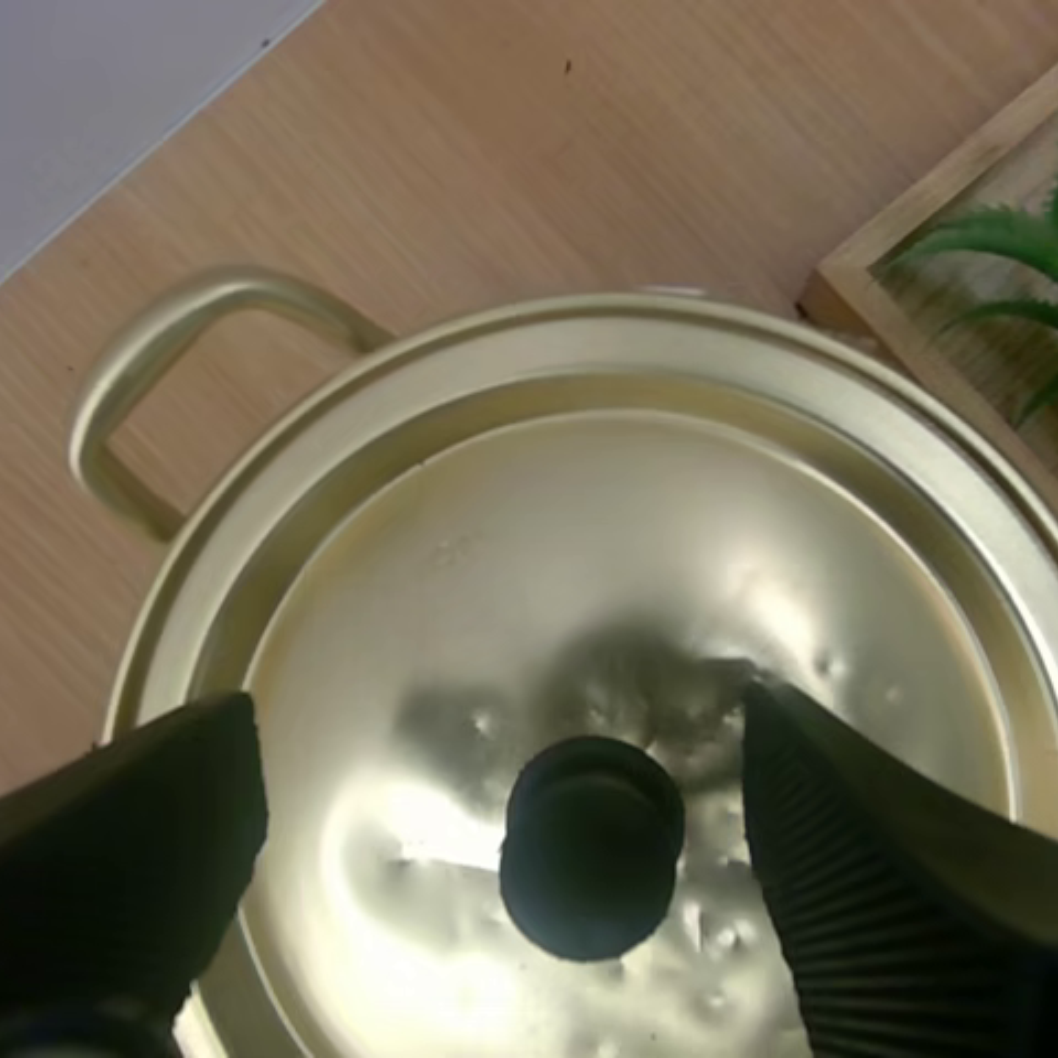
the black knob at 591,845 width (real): 2.3 cm
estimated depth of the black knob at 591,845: 11.2 cm
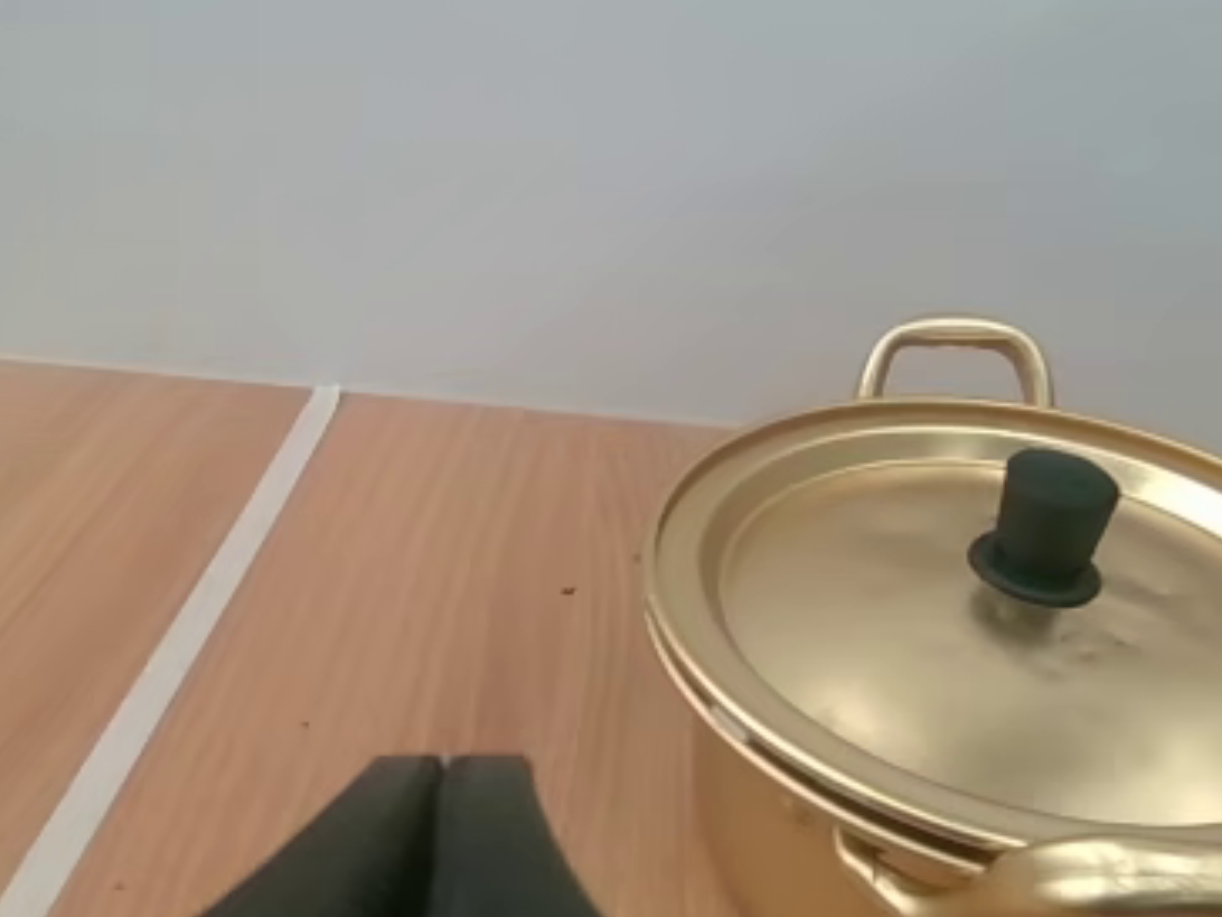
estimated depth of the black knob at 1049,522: 26.8 cm
